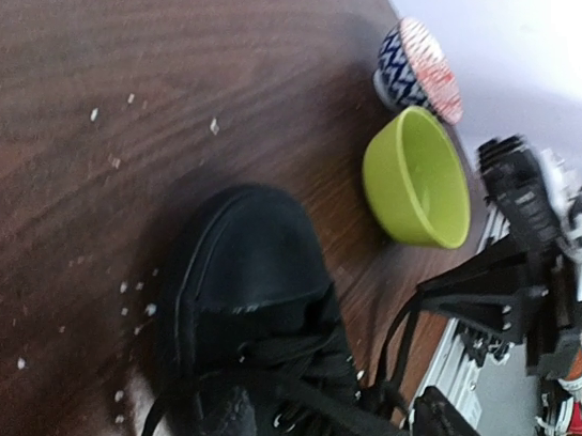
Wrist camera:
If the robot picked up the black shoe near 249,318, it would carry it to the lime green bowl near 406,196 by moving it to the right in the frame.
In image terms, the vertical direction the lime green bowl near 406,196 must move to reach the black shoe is down.
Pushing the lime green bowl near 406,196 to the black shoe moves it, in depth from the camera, closer
